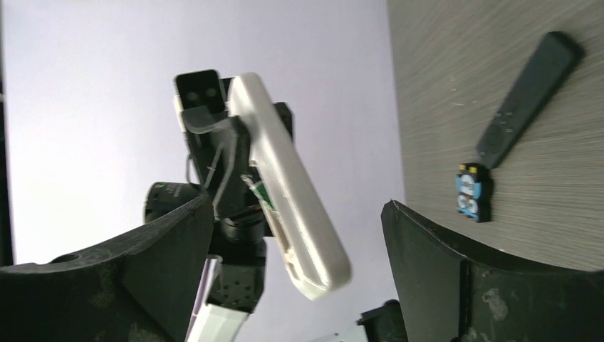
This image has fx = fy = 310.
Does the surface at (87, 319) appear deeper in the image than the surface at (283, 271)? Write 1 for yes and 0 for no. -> 0
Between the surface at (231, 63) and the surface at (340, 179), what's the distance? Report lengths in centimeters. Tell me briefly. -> approx 39.0 centimeters
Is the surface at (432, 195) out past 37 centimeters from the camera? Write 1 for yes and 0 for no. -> 1
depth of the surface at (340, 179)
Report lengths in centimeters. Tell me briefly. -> About 76.1 centimeters from the camera.
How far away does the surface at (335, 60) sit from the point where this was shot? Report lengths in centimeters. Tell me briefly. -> Roughly 76.2 centimeters.
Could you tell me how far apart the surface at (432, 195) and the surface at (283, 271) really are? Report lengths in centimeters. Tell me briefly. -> 40.4 centimeters or so.
